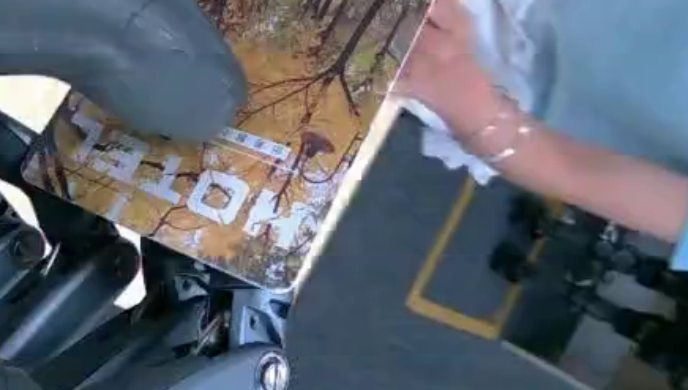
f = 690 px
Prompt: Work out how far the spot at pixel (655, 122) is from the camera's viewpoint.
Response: Approx. 2.7 ft.

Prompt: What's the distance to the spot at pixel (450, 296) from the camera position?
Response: Approx. 7.5 ft.

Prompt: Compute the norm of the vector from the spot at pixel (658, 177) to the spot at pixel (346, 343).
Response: Approx. 4.5 ft.

